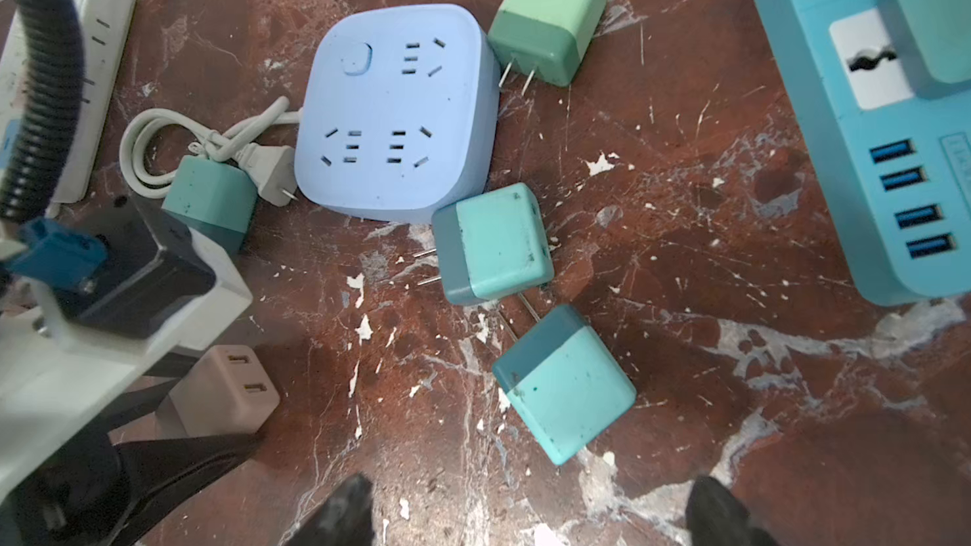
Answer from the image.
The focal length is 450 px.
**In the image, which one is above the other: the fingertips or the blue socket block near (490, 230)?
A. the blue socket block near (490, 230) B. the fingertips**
A. the blue socket block near (490, 230)

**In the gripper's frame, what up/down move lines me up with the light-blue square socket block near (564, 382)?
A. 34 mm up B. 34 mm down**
B. 34 mm down

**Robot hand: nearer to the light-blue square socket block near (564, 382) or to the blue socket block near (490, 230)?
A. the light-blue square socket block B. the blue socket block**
A. the light-blue square socket block

